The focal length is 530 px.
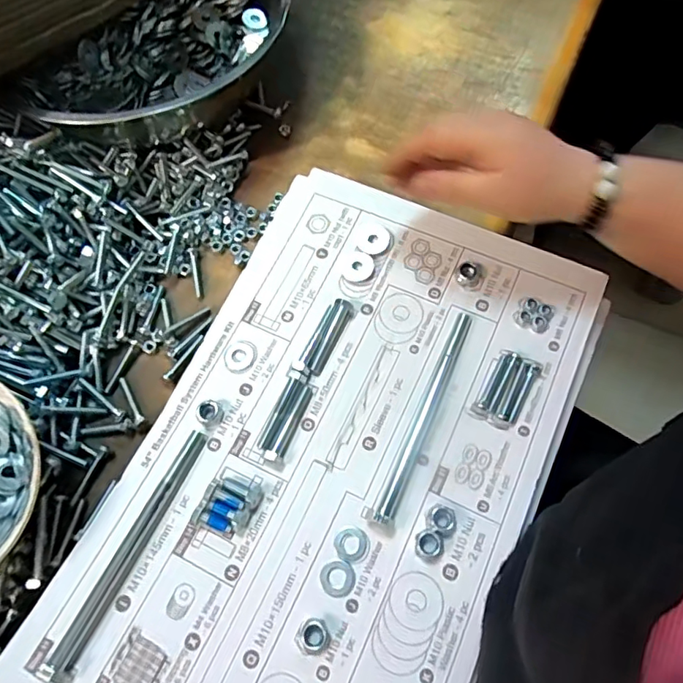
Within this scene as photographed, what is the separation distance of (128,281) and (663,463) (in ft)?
1.197

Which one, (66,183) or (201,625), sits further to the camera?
(66,183)

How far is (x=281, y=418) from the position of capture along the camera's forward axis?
34.4cm

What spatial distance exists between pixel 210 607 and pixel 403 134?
39.3 cm

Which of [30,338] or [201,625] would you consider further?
[30,338]

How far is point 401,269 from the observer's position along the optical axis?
1.263ft

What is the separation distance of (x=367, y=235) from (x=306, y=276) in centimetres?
5.5

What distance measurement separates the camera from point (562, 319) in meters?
0.363

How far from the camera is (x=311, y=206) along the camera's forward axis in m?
0.410

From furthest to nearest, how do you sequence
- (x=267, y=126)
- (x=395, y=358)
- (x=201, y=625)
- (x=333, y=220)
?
(x=267, y=126)
(x=333, y=220)
(x=395, y=358)
(x=201, y=625)

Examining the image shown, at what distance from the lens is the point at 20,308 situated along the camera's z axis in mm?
368

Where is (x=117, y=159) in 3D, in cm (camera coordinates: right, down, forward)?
(-18.1, -14.7, 42.7)

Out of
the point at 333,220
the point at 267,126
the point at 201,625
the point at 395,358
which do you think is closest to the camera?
the point at 201,625

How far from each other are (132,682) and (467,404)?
25.2 centimetres

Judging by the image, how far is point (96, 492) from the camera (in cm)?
36.0

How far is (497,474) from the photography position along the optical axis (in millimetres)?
329

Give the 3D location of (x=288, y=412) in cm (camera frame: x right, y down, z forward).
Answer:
(-3.5, 4.6, 34.5)

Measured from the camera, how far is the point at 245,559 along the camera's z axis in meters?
0.316

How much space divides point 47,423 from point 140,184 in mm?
202

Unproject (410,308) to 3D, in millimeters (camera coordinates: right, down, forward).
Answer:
(49, -24, 374)

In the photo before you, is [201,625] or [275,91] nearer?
[201,625]

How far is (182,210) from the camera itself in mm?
432

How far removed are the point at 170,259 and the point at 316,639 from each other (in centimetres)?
28.8
